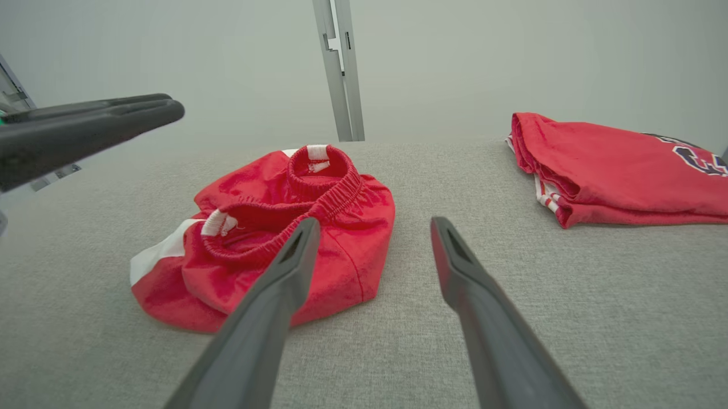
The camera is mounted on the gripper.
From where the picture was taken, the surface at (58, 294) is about 24.5 cm away.
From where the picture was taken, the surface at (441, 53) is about 62.9 cm away.
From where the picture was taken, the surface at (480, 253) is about 22.6 cm away.
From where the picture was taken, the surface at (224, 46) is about 69.0 cm away.
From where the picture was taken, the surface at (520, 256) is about 22.0 cm away.
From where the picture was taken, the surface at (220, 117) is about 80.7 cm away.
